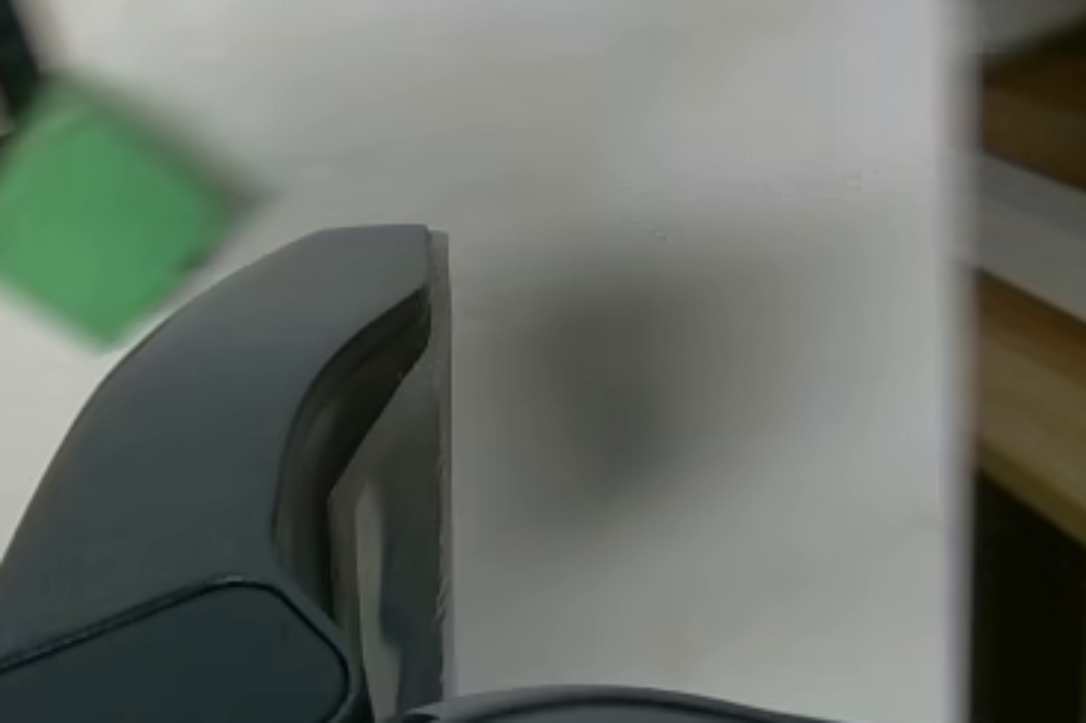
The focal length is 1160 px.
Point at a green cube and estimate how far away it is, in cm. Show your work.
Pixel: (84, 219)
Opposite edges: (1, 154), (179, 279)
Size in the image = sqrt((179 - 1)^2 + (279 - 154)^2) = 218 px
Real size ≈ 4.6 cm
Distance = focal length * real size / size in the image = 1160 * 4.6 / 218 = 24.5 cm
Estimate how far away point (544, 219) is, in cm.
31.1
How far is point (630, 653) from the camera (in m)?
0.39
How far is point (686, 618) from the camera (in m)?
0.38
